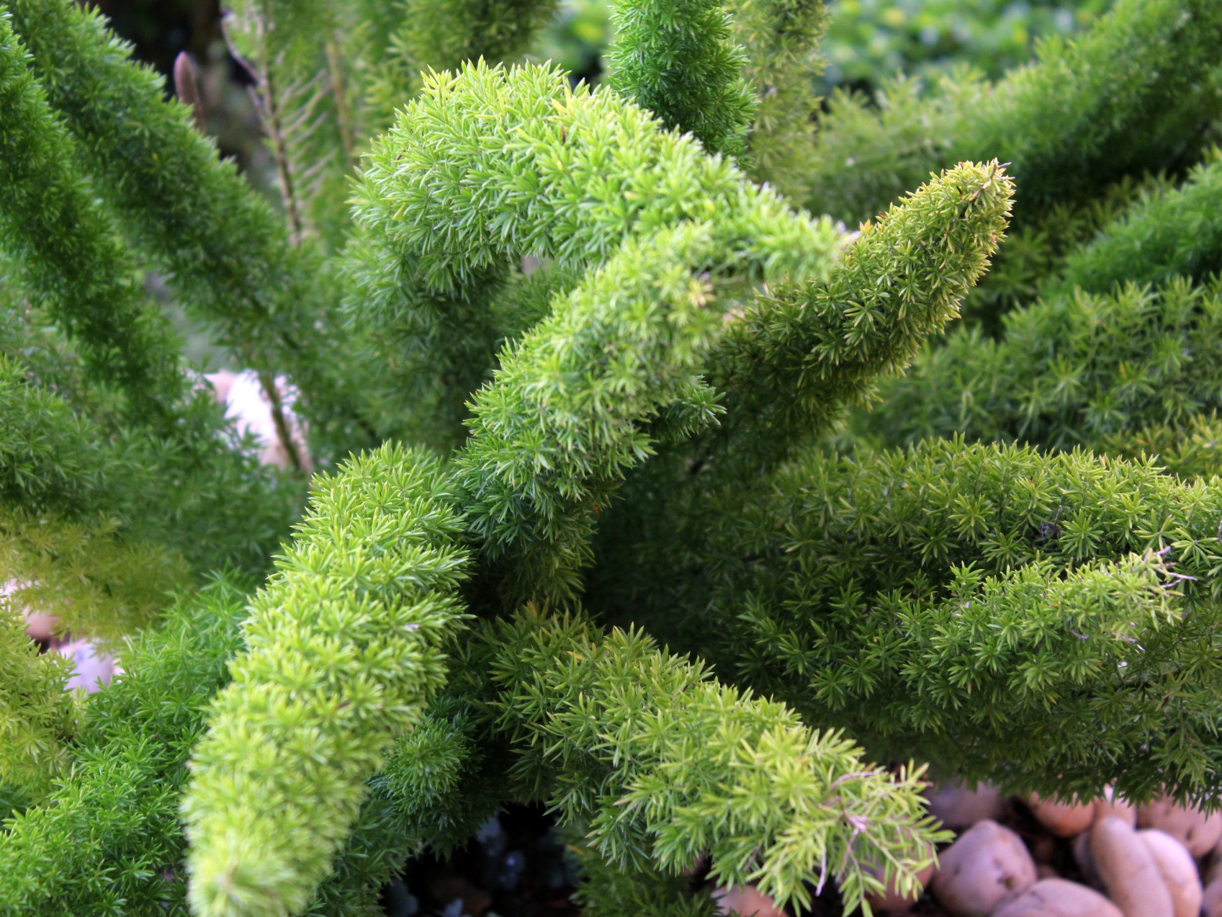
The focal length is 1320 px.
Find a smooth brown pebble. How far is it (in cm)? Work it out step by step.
Position in the image: (1184, 824)
Edges: (1140, 809), (1220, 836)
Size in the image = √((1220 - 1140)² + (836 - 809)²) = 84 px
Real size ≈ 4.0 cm
Distance from the camera = focal length · real size / size in the image = 1320 · 4.0 / 84 = 62.9 cm
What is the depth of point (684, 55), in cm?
41.2
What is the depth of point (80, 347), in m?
0.487
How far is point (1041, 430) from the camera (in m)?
0.531
